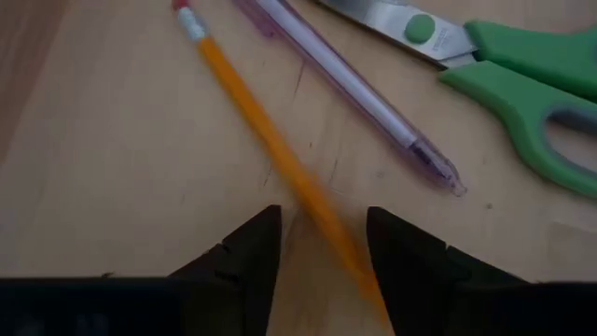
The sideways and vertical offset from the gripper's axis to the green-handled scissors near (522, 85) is 7.5 cm right and 4.7 cm up.
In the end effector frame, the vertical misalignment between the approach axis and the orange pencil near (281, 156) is 2.1 cm up.
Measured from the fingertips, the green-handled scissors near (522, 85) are 9.1 cm away.
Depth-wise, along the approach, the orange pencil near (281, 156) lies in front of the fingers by 1.4 cm.
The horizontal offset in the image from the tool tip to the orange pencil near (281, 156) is 1.7 cm left.
